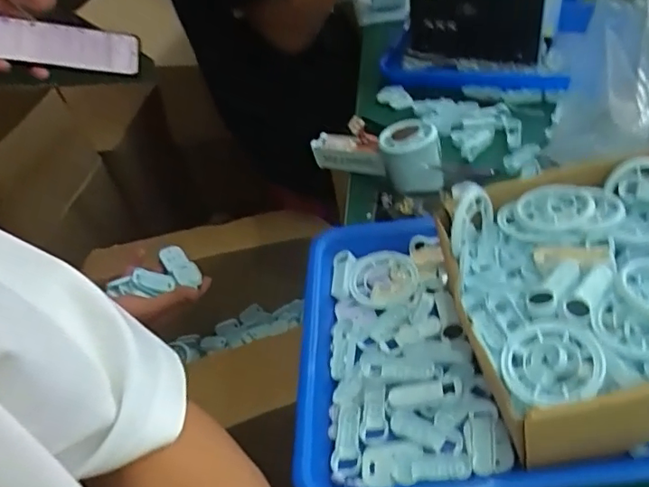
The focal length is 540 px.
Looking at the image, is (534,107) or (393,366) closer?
(393,366)

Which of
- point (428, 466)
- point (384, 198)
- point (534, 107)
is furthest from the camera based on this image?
point (534, 107)

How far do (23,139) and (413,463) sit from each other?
4.116ft

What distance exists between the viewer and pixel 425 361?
1.225ft

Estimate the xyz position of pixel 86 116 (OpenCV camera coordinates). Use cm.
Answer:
(-51.7, -27.8, 134.8)

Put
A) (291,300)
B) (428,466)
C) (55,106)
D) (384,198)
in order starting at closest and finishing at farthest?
(428,466), (384,198), (291,300), (55,106)

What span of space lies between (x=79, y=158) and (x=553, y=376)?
128.4 cm

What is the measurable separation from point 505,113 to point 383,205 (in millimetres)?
223

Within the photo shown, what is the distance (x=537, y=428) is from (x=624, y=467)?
0.065 metres

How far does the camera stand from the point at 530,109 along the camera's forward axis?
0.625 metres

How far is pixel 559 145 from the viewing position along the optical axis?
19.76 inches

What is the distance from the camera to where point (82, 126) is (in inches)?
52.29

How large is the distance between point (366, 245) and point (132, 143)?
3.395ft

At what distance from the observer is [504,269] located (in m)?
0.363

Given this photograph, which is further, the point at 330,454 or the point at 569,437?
the point at 330,454

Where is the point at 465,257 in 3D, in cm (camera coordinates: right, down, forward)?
(10.2, 1.0, 37.4)

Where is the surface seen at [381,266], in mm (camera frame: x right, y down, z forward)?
(52, 20, 463)

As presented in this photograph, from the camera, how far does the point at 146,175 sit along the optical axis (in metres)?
1.381

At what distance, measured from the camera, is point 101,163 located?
1.370 metres

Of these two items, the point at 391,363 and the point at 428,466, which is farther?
the point at 391,363

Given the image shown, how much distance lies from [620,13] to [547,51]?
0.254m

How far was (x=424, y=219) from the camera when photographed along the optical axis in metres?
0.478

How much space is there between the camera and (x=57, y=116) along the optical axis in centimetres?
130.2
